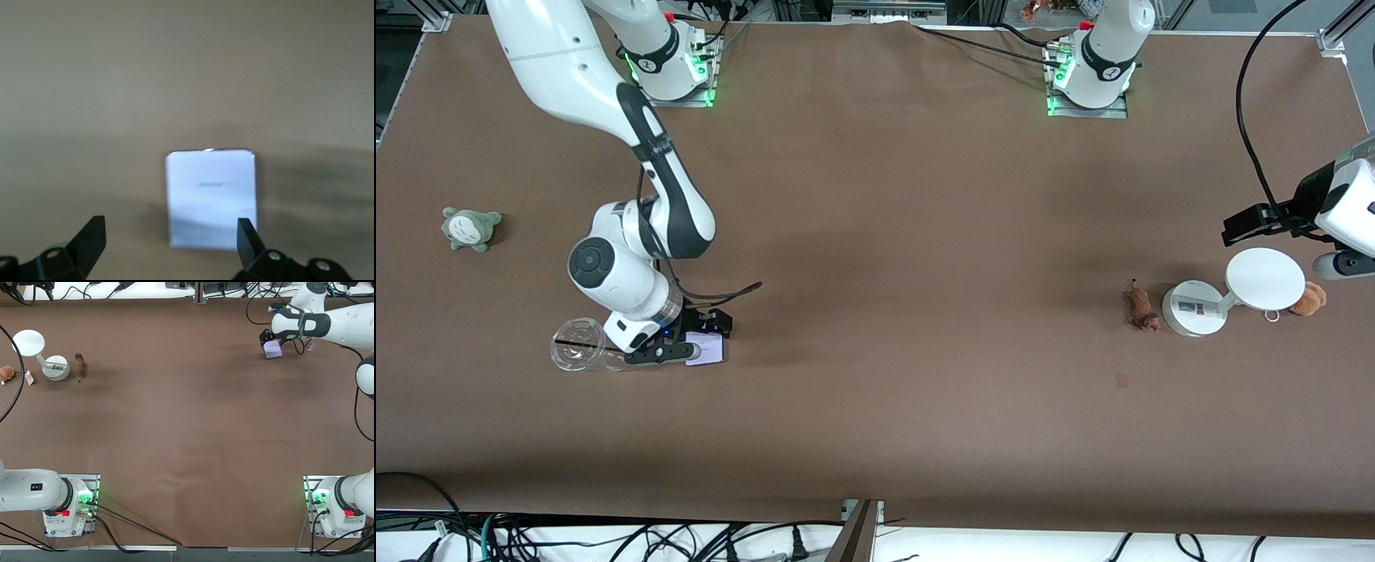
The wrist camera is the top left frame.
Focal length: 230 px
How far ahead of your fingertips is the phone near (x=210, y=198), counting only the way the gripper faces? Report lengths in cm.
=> About 4.3 cm, forward only.
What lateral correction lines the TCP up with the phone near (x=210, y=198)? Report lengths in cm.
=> Close to 3.1 cm to the right.
